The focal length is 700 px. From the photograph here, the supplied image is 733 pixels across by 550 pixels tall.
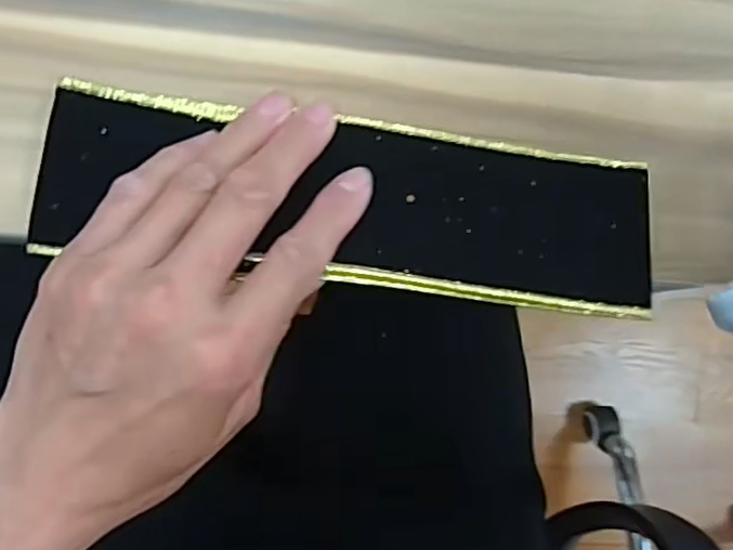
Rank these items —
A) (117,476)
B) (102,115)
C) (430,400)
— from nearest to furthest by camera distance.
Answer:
(117,476) < (102,115) < (430,400)

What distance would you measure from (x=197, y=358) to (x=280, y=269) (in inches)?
1.55

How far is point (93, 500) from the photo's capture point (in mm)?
216

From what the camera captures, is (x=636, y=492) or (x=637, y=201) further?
(x=636, y=492)

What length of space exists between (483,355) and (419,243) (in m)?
0.296

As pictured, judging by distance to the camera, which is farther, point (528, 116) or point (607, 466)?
point (607, 466)

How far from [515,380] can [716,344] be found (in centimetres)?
75.0

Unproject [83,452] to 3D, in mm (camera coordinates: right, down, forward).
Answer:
(-84, 53, 208)

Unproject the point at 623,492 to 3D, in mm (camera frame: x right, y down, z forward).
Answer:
(373, 316, 1018)

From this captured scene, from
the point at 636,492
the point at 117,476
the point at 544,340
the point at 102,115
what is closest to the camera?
the point at 117,476

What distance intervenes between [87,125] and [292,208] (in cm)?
8.0

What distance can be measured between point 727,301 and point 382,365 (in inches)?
12.05

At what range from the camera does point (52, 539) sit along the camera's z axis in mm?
220

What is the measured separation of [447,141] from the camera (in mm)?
260

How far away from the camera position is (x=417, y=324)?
0.532m

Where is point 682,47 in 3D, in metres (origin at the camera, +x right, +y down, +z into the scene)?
(0.133, -0.096, 0.294)

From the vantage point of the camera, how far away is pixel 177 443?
210 millimetres

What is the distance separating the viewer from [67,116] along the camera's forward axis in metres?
0.241

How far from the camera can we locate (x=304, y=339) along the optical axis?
51.8 centimetres

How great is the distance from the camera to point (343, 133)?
9.89 inches

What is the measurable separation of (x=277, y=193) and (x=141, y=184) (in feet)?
0.141

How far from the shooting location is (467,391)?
1.725 ft

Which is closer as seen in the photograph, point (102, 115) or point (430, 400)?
point (102, 115)
